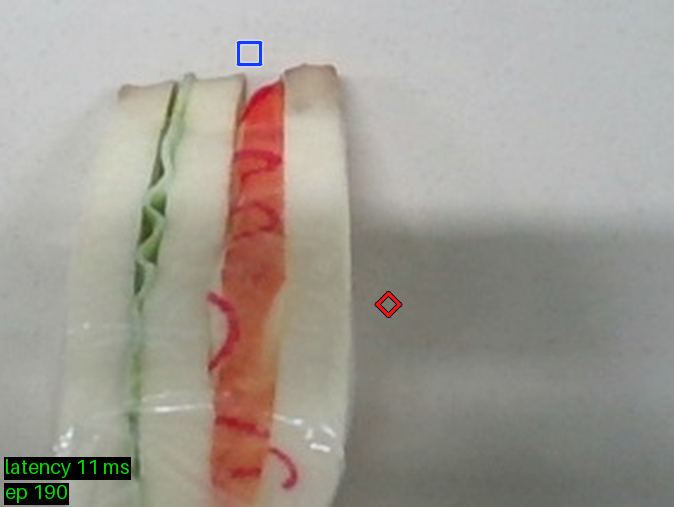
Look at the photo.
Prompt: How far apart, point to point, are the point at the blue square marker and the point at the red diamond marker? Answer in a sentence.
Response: They're about 62 millimetres apart.

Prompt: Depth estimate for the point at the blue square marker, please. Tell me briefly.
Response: Depth: 198 millimetres.

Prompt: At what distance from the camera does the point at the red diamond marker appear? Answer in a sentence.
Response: It's about 209 millimetres away.

